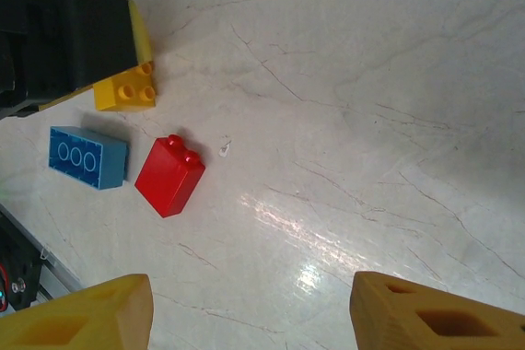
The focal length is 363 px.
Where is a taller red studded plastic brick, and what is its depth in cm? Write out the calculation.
Position in the image: (171, 176)
Endpoints: (152, 205), (185, 145)
Span in the image = sqrt((185 - 152)^2 + (205 - 145)^2) = 68 px
Actual span ≈ 4.2 cm
Depth = focal length * actual span / span in the image = 363 * 4.2 / 68 = 22.4 cm
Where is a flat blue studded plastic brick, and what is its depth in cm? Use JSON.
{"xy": [87, 156], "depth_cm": 24.8}
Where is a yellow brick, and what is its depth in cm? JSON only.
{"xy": [124, 87], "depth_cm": 22.0}
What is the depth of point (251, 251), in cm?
20.4
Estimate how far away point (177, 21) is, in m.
0.222
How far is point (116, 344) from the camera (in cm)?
7.0
